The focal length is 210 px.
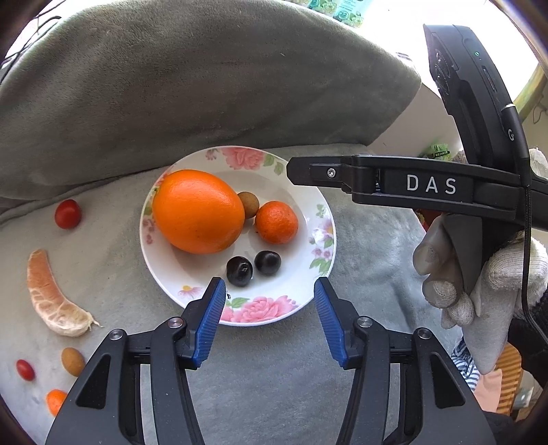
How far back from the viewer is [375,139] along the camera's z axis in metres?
0.379

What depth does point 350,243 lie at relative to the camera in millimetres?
239

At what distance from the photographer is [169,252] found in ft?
0.524

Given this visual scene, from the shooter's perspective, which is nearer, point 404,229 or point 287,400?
point 287,400

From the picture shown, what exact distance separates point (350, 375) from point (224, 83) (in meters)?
0.309

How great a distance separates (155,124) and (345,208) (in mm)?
242

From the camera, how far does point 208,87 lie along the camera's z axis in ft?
0.516

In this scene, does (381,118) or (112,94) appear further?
(381,118)

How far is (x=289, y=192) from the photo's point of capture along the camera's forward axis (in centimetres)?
22.5

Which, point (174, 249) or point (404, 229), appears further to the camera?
point (404, 229)

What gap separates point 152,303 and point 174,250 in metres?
0.051

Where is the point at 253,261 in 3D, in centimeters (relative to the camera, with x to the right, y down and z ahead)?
(-1.5, 3.1, 19.2)

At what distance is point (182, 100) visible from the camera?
156mm

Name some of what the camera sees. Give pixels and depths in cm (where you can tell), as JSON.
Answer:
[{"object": "peeled mandarin segment", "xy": [51, 298]}, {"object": "brown longan", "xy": [248, 204]}, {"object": "small tomato", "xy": [25, 370]}, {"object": "big grey cushion", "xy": [206, 86], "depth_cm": 15.5}, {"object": "small orange fruit", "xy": [55, 401]}, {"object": "cherry tomato", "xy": [67, 214]}]

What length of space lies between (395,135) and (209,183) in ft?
1.500

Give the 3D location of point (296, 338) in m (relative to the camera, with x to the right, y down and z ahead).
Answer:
(0.024, 0.101, 0.171)

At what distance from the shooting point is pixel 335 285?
0.681 feet

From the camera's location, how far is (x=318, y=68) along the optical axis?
0.578 ft
